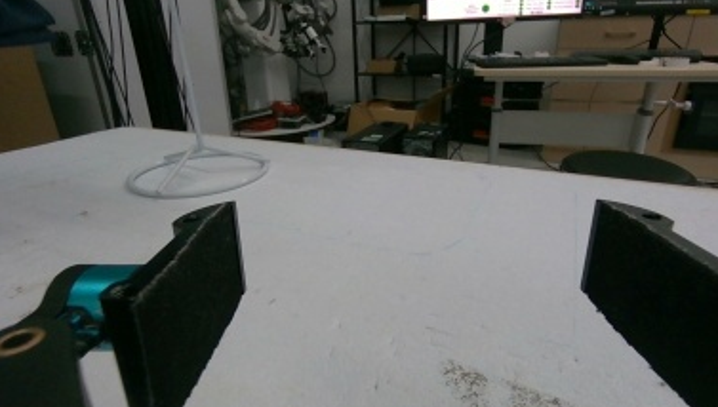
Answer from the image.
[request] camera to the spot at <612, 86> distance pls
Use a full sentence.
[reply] Seen from the camera, the spot at <612, 86> lies at a depth of 207.9cm.
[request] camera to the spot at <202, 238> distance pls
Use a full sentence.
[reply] Seen from the camera, the spot at <202, 238> lies at a depth of 8.2cm.
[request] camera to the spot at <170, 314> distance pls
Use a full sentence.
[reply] Seen from the camera, the spot at <170, 314> lies at a depth of 7.0cm.
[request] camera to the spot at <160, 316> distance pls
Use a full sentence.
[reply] Seen from the camera, the spot at <160, 316> lies at a depth of 6.7cm.
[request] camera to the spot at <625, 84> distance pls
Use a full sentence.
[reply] Seen from the camera, the spot at <625, 84> lies at a depth of 205.2cm.
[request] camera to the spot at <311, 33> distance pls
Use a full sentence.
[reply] Seen from the camera, the spot at <311, 33> lies at a depth of 288.4cm.
